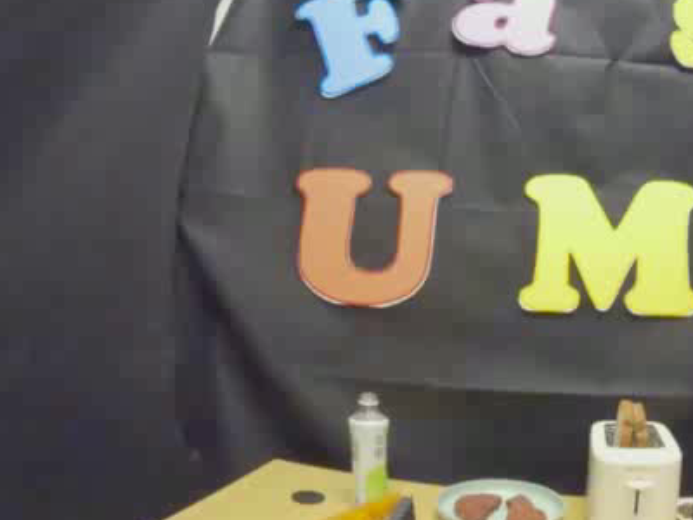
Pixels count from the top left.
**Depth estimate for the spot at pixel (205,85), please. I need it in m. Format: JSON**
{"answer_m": 1.197}

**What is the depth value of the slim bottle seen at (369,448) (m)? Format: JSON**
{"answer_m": 0.810}

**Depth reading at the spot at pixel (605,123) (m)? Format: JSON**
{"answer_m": 0.963}

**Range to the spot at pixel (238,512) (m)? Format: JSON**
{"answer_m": 0.759}

